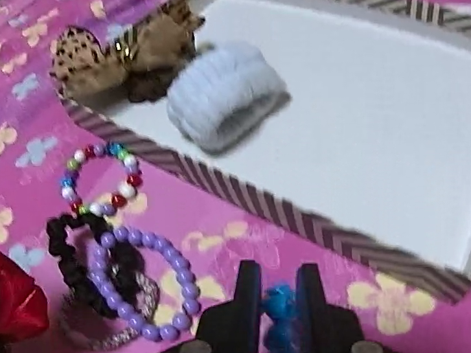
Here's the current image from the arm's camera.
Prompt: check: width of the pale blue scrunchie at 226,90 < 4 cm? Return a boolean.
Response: false

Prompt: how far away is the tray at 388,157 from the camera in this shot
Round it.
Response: Looking through the camera, the tray at 388,157 is about 25 cm away.

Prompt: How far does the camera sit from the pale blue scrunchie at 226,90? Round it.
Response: From the viewpoint of this photo, the pale blue scrunchie at 226,90 is 25 cm away.

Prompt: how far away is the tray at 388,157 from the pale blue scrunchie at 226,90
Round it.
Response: The real-world distance between the pale blue scrunchie at 226,90 and the tray at 388,157 is approximately 11 cm.

